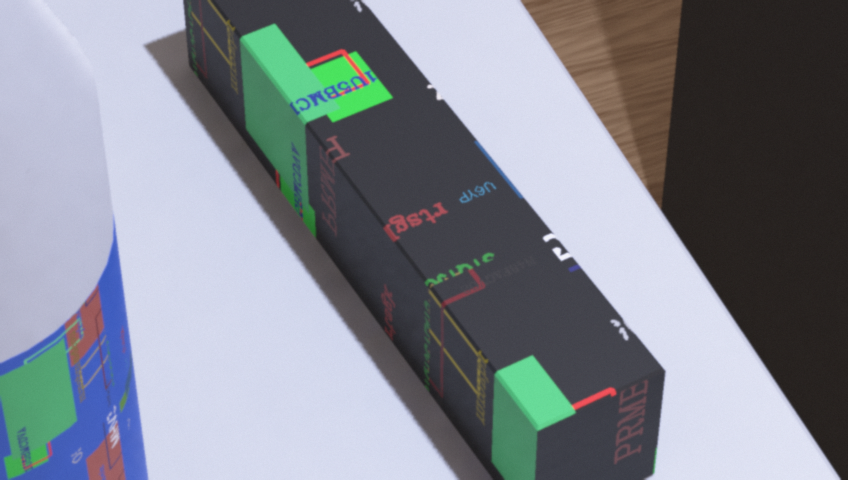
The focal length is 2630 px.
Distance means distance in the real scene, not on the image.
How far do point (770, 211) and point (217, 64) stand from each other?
88.2 centimetres

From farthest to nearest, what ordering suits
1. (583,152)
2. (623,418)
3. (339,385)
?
(583,152) > (339,385) > (623,418)

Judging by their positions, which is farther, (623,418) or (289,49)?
(289,49)

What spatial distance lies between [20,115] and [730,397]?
27.1cm

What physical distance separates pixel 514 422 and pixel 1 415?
0.538ft

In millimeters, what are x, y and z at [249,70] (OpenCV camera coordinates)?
(-48, -47, 727)

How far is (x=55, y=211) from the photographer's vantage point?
49.5cm

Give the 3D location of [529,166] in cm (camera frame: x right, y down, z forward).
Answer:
(3.0, -2.1, 75.1)

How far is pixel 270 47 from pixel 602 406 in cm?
14.9

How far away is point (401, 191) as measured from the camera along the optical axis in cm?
68.5

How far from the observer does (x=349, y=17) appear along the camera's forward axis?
0.729 metres

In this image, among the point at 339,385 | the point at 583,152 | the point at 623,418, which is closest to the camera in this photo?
the point at 623,418

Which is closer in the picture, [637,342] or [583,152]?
[637,342]

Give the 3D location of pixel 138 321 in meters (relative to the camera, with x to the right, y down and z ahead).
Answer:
(-0.077, 0.022, 0.713)

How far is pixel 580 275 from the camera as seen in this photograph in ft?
2.184

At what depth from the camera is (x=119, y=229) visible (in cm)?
73.5

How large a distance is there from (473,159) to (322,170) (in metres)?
0.042

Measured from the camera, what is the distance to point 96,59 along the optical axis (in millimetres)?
780

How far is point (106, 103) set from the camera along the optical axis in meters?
0.768

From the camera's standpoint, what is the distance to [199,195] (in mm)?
743

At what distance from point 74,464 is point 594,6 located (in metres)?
1.403

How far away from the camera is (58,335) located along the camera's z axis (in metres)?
0.517

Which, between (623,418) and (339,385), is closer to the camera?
(623,418)
